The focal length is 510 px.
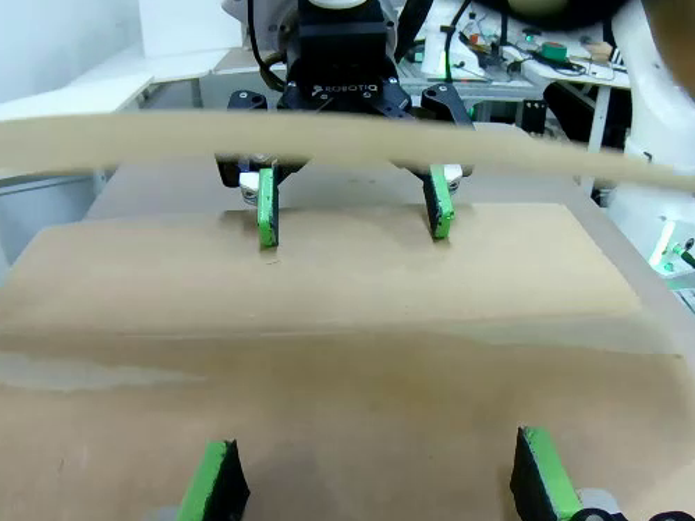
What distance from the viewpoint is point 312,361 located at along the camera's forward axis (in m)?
0.195

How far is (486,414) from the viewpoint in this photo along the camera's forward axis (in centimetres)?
17.1

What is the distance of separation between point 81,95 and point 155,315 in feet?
3.481

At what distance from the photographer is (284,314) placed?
21.9 centimetres

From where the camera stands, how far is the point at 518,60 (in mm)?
1710

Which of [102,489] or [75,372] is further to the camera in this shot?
[75,372]

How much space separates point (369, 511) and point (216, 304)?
0.122 metres

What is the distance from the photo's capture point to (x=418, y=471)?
152mm

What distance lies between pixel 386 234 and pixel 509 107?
171.7cm

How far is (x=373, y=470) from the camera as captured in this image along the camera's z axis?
0.154 metres

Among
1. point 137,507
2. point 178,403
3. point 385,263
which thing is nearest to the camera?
point 137,507

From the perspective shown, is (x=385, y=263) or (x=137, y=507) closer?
(x=137, y=507)

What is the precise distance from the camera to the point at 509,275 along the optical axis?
0.789 ft

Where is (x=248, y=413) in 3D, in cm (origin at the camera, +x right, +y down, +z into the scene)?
(-3.5, 5.4, 17.3)

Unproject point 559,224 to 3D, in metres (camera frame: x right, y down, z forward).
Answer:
(0.125, -0.022, 0.281)

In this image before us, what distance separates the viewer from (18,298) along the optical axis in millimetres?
229

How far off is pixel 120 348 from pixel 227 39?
182.8 centimetres

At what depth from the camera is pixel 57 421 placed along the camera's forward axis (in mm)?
166

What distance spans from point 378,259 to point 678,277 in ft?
1.986

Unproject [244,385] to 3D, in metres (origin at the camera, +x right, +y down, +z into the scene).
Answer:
(-0.039, 0.047, 0.185)

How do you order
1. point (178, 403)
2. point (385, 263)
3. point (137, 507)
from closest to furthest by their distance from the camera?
point (137, 507)
point (178, 403)
point (385, 263)

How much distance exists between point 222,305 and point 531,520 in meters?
0.159
